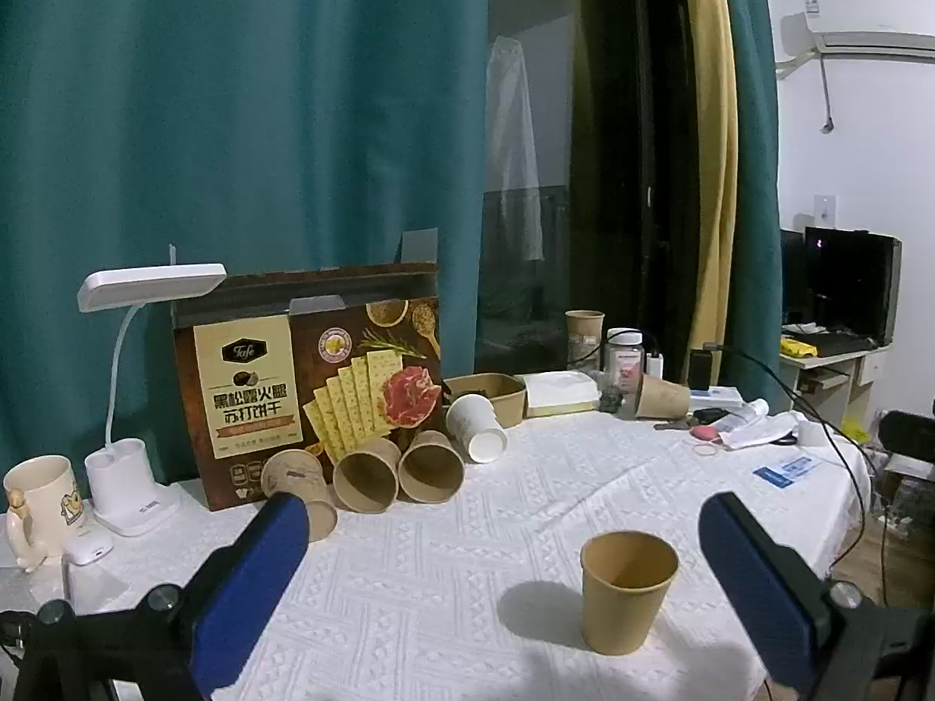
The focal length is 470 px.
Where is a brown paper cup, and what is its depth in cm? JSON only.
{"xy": [626, 591], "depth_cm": 26.7}
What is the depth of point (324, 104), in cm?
55.7
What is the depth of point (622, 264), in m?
1.388
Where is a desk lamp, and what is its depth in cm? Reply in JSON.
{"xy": [123, 486], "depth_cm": 39.2}
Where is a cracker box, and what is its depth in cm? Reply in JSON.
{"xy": [312, 382], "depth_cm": 51.1}
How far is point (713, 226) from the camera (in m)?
1.108
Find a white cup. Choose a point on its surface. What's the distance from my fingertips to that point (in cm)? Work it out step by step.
Where the fingertips would meet: pixel (500, 482), depth ≈ 13.1 cm
White cup: pixel (478, 427), depth ≈ 61.0 cm
Forward = object depth − fingertip depth = 61.0 − 13.1 = 47.9 cm
Right of the fingertips ≈ -3.1 cm
Down from the fingertips ≈ 5.3 cm
Total distance = √(forward² + right² + down²) = √(47.9² + (-3.1)² + 5.3²) = 48.3 cm
